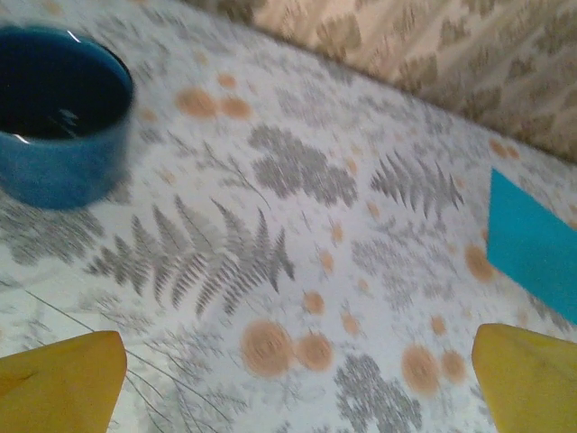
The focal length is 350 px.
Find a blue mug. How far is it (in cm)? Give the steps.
Pixel: (67, 90)
Edge pixels: (67, 30), (67, 208)
Apparent span = 208 - 30 = 178 px
Real span ≈ 11.4 cm
Distance from the camera = focal length × real span / apparent span = 350 × 11.4 / 178 = 22.4 cm
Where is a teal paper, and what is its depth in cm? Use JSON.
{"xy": [532, 245], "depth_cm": 49.0}
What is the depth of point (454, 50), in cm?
50.2
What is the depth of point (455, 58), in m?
0.512
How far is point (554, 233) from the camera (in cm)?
53.4
